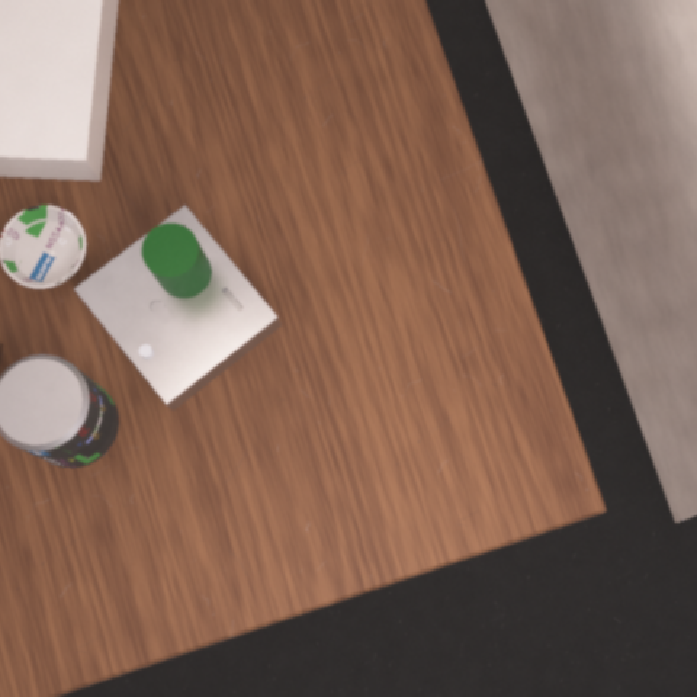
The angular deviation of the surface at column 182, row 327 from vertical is 90°.
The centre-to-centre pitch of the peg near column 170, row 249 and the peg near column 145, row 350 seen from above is 2.9 inches.
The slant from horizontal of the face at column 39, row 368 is 0°.
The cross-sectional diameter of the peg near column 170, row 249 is 1.7 inches.
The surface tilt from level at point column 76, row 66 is 0°.
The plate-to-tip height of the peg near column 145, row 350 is 0.3 inches.
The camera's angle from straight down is 13°.
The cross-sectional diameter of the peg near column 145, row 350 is 0.4 inches.
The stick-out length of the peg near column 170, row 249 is 2.6 inches.
